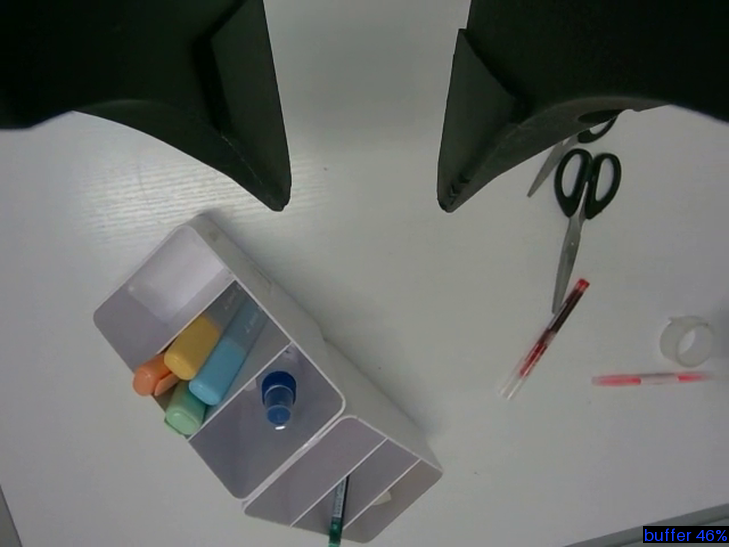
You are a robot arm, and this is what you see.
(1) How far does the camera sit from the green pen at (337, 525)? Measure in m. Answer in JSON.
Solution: {"value_m": 0.338}
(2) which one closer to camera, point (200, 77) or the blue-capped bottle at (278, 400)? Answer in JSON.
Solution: {"value": "point (200, 77)"}
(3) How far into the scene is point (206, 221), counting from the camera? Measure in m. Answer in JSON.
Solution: {"value_m": 0.343}
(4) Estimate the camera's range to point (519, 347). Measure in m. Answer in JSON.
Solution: {"value_m": 0.441}
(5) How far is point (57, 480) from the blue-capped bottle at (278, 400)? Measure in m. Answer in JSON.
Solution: {"value_m": 0.268}
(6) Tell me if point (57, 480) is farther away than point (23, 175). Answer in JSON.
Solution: {"value": true}
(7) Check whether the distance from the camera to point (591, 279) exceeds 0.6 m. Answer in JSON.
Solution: {"value": false}
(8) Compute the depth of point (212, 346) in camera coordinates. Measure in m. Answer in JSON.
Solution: {"value_m": 0.296}
